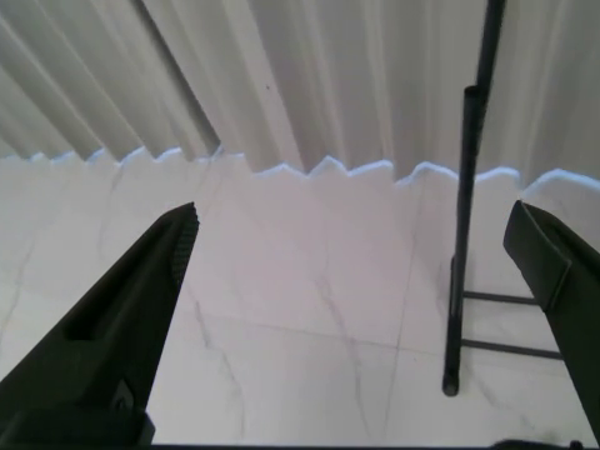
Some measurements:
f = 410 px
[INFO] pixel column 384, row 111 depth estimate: 1.239 metres
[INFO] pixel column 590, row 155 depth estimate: 1.180 metres
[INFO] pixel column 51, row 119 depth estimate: 1.692 metres
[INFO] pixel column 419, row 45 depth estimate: 1.081 metres
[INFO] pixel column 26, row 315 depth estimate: 1.463 metres
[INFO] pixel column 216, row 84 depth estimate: 1.319 metres
